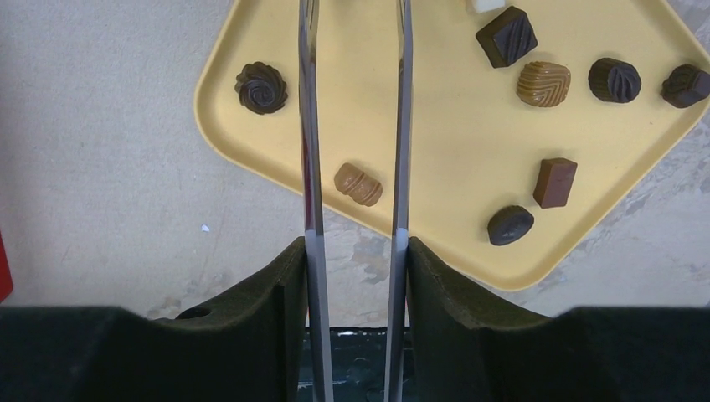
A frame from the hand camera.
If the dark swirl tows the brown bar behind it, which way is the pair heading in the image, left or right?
left
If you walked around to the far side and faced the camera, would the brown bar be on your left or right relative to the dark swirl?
left
